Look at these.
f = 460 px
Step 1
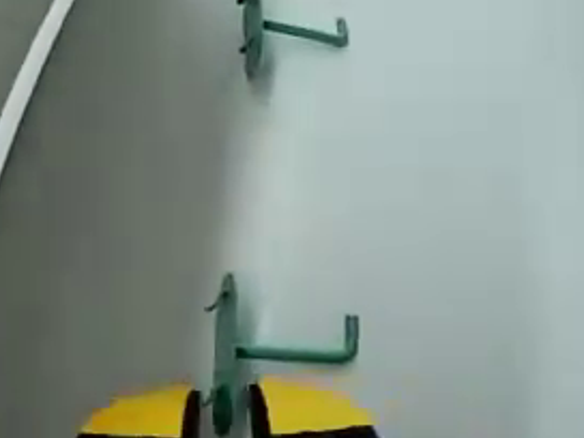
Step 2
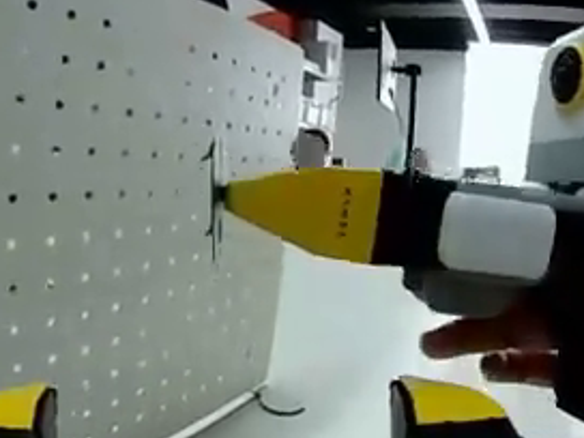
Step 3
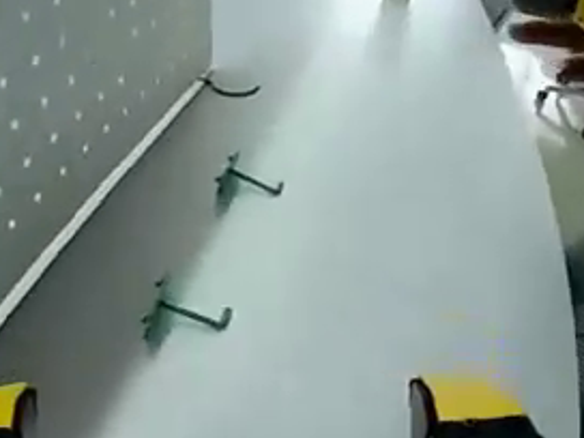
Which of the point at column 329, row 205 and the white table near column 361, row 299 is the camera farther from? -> The point at column 329, row 205.
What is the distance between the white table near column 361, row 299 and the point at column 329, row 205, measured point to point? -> 8.4 centimeters.
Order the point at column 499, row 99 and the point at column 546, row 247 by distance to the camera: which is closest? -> The point at column 546, row 247.
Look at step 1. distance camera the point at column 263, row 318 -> 13.5 centimeters.
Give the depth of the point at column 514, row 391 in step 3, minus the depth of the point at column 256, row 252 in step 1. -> 9.2 centimeters.
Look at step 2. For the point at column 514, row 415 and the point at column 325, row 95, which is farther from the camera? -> The point at column 325, row 95.
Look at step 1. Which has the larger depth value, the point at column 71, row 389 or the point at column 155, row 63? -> The point at column 155, row 63.
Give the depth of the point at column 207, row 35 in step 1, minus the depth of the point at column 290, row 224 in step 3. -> -14.6 centimeters.
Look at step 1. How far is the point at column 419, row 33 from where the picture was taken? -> 18.0 centimeters.
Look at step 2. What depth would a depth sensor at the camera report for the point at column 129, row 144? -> 26.9 centimeters.
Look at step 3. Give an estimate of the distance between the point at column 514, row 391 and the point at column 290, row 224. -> 18.7 centimeters.
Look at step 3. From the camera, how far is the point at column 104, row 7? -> 24.6 centimeters.
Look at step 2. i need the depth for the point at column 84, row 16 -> 21.7 centimeters.
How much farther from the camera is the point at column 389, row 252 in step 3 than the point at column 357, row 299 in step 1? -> 16.6 centimeters.
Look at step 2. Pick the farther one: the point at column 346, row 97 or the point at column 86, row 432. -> The point at column 346, row 97.
